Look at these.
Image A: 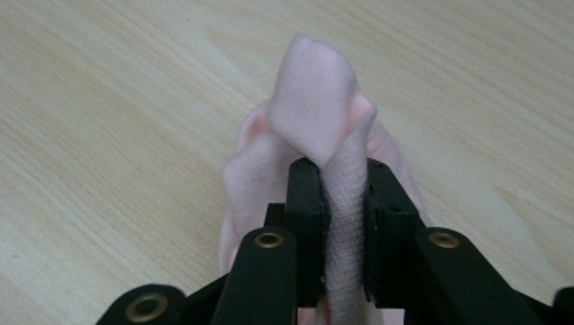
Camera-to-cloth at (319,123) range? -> I'd say 3.8 inches.
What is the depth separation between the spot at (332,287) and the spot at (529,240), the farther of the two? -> 2.4 inches.
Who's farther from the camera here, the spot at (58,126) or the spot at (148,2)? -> The spot at (148,2), by depth.
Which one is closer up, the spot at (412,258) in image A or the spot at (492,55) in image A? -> Pretty sure it's the spot at (412,258) in image A.
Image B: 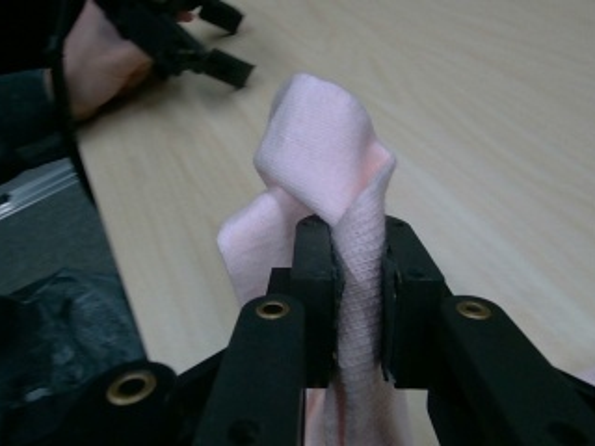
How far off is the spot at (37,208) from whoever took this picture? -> The camera is 48.0 inches from the spot at (37,208).
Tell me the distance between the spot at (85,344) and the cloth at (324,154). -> Approximately 9.1 inches.
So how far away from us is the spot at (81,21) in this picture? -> Its depth is about 12.8 inches.
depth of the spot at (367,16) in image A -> 7.5 inches or so.
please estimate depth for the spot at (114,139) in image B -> Its depth is about 13.7 inches.
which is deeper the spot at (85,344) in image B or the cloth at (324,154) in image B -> The spot at (85,344) in image B is farther.
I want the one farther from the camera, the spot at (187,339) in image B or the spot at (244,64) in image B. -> The spot at (244,64) in image B, by depth.
